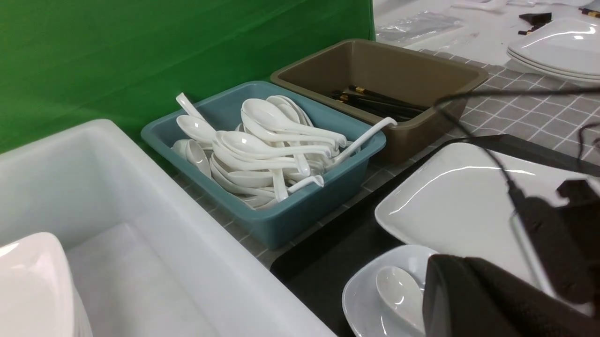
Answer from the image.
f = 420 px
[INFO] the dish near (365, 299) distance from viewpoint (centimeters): 44
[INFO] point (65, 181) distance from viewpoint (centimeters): 55
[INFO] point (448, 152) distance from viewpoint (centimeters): 61
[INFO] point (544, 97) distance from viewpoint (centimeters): 77
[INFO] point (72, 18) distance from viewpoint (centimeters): 55
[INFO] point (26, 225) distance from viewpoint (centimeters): 54
